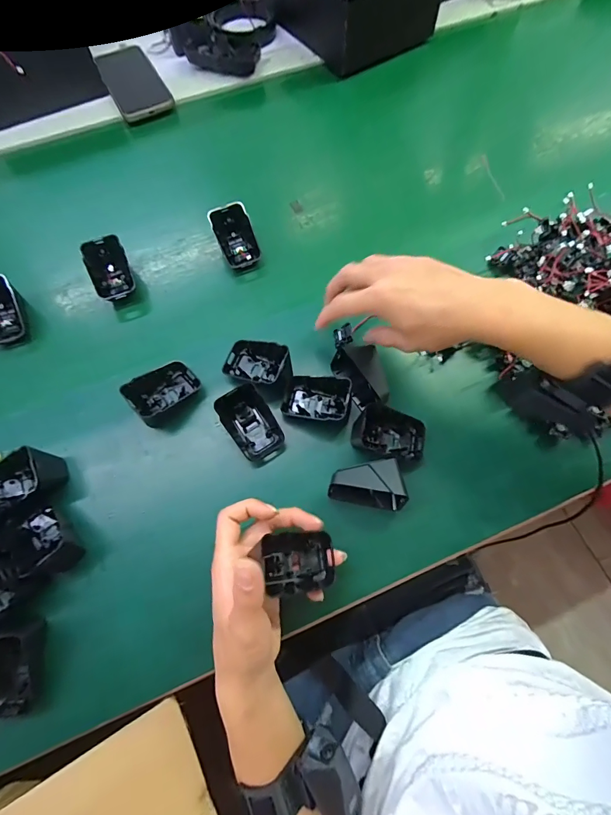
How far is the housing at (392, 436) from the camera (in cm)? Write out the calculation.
Edges: (353, 423), (423, 454)
True span across the line of sight ≈ 7.5 cm
Span in the image = √((423 - 353)² + (454 - 423)²) = 77 px
Focal length ≈ 390 px
Depth = focal length × true span / span in the image = 390 × 7.5 / 77 = 38.0 cm
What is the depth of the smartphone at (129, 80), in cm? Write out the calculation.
Edges: (118, 49), (154, 117)
True span across the line of sight ≈ 11.2 cm
Span in the image = √((154 - 118)² + (117 - 49)²) = 77 px
Depth = focal length × true span / span in the image = 390 × 11.2 / 77 = 56.7 cm
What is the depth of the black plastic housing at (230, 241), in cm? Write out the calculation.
Edges: (223, 207), (250, 269)
True span across the line of sight ≈ 8.0 cm
Span in the image = √((250 - 223)² + (269 - 207)²) = 68 px
Depth = focal length × true span / span in the image = 390 × 8.0 / 68 = 45.9 cm
